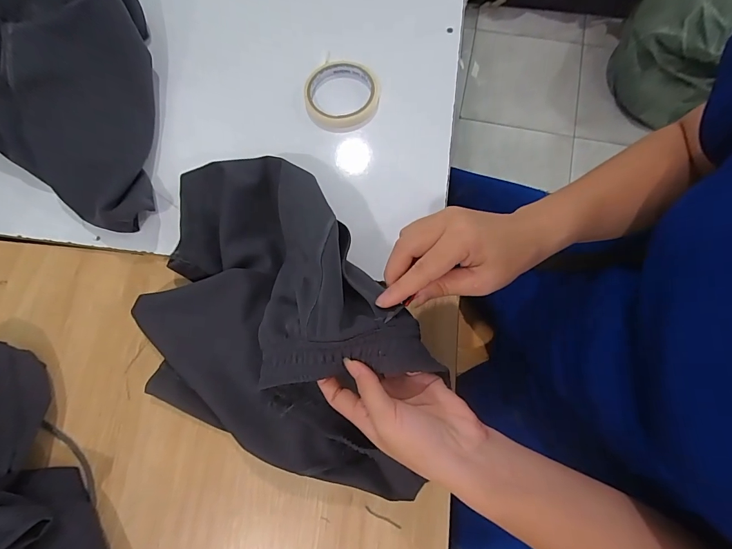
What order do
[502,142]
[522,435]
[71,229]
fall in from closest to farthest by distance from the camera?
1. [522,435]
2. [71,229]
3. [502,142]

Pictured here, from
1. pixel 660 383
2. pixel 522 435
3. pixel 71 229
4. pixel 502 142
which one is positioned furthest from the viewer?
pixel 502 142

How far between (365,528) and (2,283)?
0.501 metres

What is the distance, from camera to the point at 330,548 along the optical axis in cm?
36.4

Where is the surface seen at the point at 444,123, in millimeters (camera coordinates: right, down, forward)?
(99, -191, 467)

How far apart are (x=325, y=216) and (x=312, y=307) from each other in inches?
3.98

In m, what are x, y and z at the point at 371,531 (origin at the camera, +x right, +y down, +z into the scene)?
(0.005, 0.253, 0.363)

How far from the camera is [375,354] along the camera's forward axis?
0.291 meters

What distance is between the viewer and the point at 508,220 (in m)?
0.300

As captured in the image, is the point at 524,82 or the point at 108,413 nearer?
the point at 108,413

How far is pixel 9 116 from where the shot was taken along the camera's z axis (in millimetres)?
427

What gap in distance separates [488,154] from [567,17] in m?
0.629

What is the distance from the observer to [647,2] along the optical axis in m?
1.182

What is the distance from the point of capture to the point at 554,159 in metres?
1.300

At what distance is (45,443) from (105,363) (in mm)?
98

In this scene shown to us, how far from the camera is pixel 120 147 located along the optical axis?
1.452 feet

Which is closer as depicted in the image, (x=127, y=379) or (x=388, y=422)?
(x=388, y=422)

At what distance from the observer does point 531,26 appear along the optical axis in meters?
1.412

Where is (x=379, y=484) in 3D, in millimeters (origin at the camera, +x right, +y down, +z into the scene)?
(12, 198, 349)

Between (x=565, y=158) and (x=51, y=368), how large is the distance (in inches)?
57.49

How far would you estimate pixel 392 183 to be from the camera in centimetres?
45.3

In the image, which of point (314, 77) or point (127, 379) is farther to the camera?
point (314, 77)

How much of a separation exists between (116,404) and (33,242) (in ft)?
0.752
